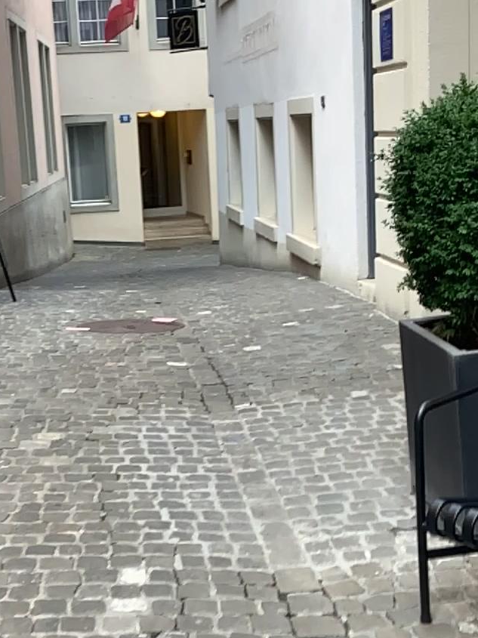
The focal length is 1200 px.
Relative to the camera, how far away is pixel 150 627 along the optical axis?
3.26 m

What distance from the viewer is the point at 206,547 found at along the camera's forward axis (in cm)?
381

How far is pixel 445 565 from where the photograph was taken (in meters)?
3.64

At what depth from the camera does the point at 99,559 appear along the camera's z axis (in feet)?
12.2

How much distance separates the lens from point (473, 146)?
358 cm

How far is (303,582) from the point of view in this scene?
3572 millimetres

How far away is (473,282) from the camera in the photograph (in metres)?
3.67
